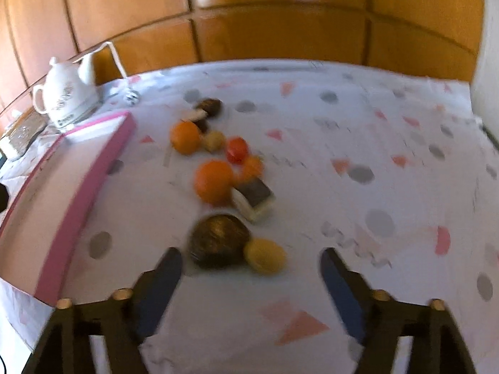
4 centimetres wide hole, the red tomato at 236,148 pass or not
yes
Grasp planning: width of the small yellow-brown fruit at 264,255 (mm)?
Somewhere near 31 millimetres.
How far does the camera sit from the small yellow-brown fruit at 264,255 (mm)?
Somewhere near 145 millimetres.
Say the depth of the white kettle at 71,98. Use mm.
It's roughly 355 millimetres from the lens.
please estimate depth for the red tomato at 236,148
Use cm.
About 22.9 centimetres.
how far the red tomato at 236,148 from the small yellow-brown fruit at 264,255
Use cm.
They're about 12.4 centimetres apart.
